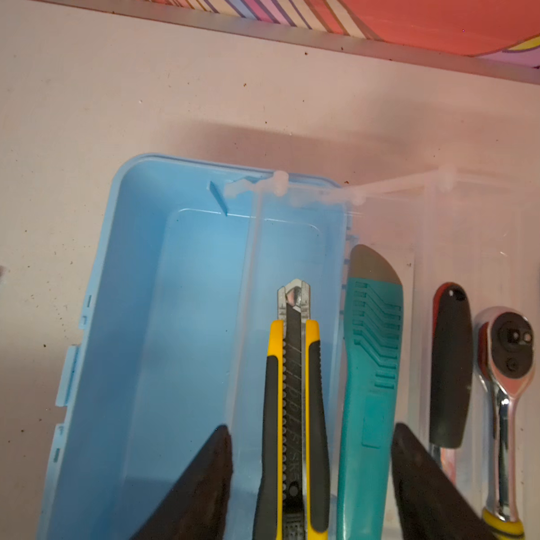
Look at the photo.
If we cropped this photo down to only its left half, would the teal utility knife at (375,293) still be in it? Answer in JSON.
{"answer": "no"}

Looking from the camera, on which side of the yellow-and-black utility knife at (291,516) would you fail to find the teal utility knife at (375,293), left or right? Answer in JSON.
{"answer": "left"}

